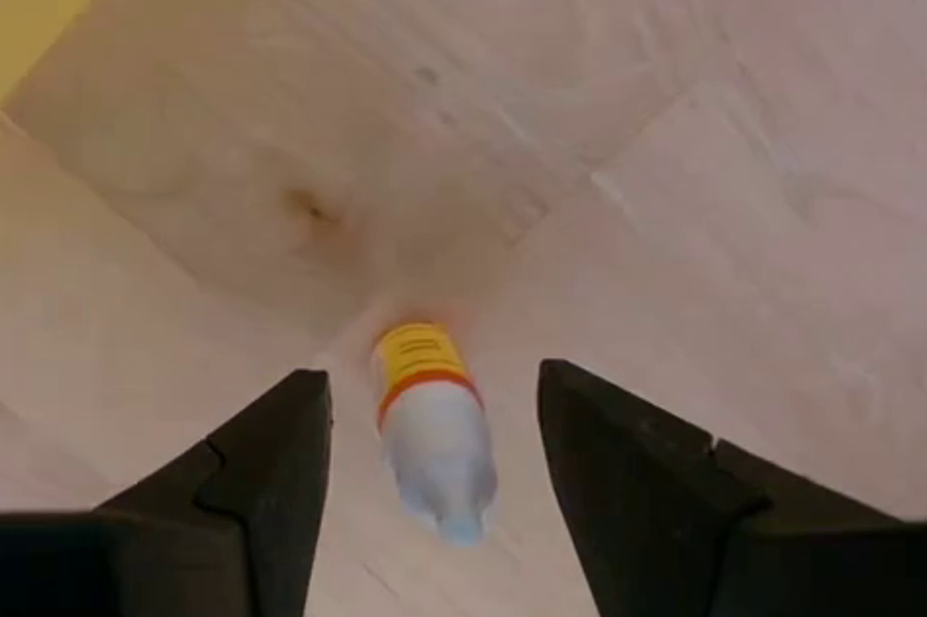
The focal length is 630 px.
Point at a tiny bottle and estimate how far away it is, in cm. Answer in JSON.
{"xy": [432, 412], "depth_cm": 10.2}
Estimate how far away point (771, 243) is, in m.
0.127
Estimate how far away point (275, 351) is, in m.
0.126
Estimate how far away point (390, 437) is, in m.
0.104
